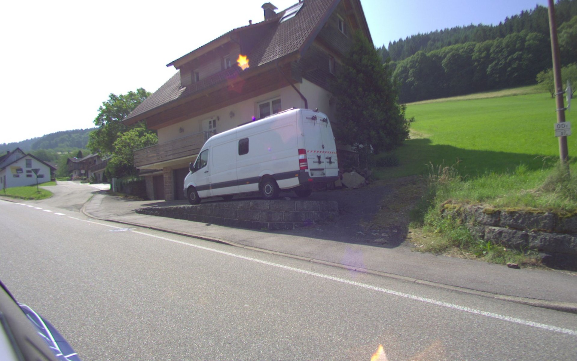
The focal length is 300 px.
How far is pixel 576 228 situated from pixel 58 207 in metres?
28.1

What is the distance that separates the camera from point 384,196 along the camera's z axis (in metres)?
10.0

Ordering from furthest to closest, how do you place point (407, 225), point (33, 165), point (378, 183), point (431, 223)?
point (33, 165) → point (378, 183) → point (407, 225) → point (431, 223)

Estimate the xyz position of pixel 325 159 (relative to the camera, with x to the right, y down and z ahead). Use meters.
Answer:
(1.24, -0.58, 9.10)

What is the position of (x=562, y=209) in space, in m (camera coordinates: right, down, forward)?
(4.34, 0.46, 4.68)

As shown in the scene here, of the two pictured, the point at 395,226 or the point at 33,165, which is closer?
the point at 395,226

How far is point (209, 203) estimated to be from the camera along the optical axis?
12.4 m

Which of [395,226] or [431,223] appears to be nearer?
[431,223]

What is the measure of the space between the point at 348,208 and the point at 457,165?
5.39 m

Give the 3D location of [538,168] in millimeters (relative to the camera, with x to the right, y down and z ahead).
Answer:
(7297, -299, 8580)

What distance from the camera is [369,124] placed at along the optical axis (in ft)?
46.6

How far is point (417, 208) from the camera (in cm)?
788

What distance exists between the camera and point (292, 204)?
8.73 meters

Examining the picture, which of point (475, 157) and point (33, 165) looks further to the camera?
point (33, 165)

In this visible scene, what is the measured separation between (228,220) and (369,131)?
8096 millimetres

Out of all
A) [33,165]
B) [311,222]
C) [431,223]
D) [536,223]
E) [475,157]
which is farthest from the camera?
[33,165]

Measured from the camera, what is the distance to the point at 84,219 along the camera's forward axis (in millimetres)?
14886

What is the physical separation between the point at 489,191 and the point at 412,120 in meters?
10.2

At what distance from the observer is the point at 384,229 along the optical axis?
7.43 m

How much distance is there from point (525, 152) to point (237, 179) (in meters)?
11.3

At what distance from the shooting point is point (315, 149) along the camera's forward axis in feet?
28.8

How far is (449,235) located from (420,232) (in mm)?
728

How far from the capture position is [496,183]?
710 centimetres
